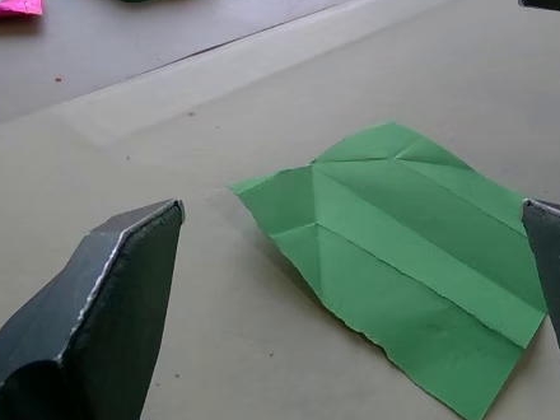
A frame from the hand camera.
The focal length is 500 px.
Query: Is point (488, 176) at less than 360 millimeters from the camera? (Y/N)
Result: Y
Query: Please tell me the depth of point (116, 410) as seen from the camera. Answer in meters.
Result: 0.073 meters.
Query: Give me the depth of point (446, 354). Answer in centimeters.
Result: The depth is 19.3 centimeters.
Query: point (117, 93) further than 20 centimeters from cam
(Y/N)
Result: Y
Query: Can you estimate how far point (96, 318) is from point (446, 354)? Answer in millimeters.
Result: roughly 159 millimeters
